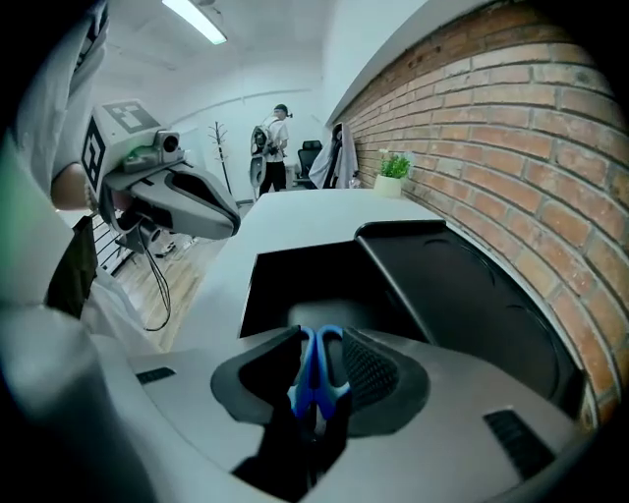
From the camera, how far is point (365, 167)?
A) 180.5 centimeters
B) 67.5 centimeters
C) 41.3 centimeters
D) 110.4 centimeters
D
From the camera, how far is point (245, 165)?
A) 240.2 centimeters
B) 426.8 centimeters
A
From the camera, how far is point (378, 205)?
A) 46.7 centimeters
B) 77.7 centimeters
C) 129.2 centimeters
D) 28.1 centimeters
A
From the camera, how far is point (309, 201)?
A) 174.5 centimeters
B) 49.9 centimeters
C) 93.3 centimeters
D) 326.3 centimeters
B
From the camera, how far is point (439, 200)?
A) 60.9 centimeters
B) 42.7 centimeters
C) 30.0 centimeters
B
